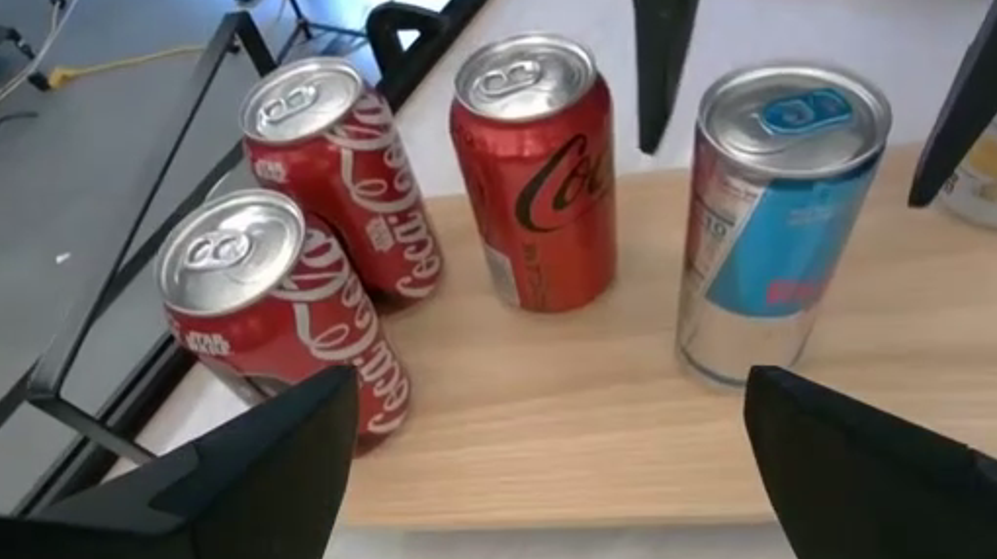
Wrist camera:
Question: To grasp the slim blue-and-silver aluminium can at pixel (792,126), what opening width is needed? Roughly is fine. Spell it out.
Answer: forty-nine millimetres

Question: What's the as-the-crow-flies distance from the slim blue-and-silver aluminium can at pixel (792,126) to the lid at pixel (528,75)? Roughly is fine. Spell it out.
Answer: one hundred millimetres

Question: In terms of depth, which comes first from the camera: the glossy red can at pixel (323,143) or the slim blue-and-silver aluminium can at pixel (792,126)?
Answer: the slim blue-and-silver aluminium can

